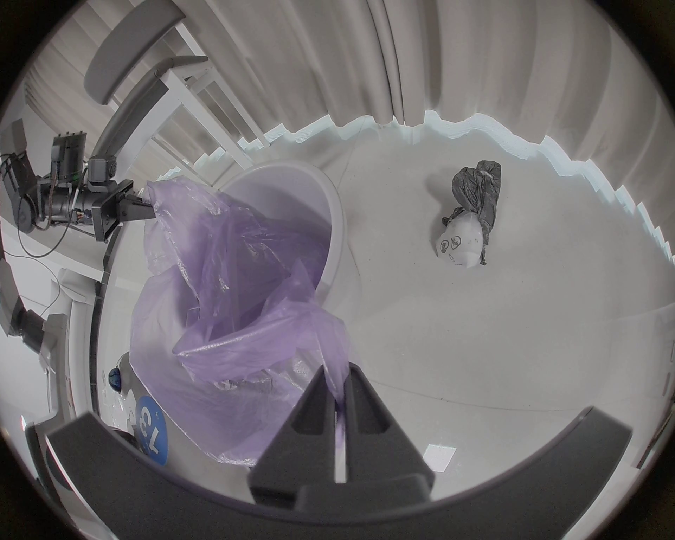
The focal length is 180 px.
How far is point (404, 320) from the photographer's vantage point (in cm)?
31.2

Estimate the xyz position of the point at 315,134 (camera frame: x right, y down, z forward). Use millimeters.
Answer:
(-82, -511, 585)

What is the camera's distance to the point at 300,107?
0.505 meters

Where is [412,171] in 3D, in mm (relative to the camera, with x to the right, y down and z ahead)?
(192, -253, 410)

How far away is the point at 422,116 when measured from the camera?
1.269 feet

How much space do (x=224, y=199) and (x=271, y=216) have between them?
8.6 cm

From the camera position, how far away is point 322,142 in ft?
1.809

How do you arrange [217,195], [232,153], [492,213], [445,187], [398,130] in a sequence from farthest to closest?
[398,130] > [445,187] > [232,153] > [492,213] > [217,195]

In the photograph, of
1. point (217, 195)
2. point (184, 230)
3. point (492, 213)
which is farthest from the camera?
point (492, 213)

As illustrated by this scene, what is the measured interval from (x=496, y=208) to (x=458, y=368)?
351 mm

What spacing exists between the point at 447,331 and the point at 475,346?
60 mm

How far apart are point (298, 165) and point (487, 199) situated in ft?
1.013

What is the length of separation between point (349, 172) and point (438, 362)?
49.4 cm

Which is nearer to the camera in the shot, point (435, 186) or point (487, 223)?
point (487, 223)

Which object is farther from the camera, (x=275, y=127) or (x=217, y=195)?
(x=275, y=127)

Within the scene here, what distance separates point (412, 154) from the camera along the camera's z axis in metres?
0.426

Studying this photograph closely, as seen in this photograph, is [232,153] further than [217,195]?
Yes

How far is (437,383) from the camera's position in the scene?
0.848 ft

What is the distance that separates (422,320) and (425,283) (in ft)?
0.226

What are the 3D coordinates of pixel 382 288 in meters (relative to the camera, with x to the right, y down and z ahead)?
(0.088, 0.033, 0.344)

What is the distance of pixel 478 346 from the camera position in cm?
25.6

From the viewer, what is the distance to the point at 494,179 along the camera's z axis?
0.237m

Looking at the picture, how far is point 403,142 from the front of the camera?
1.479 ft
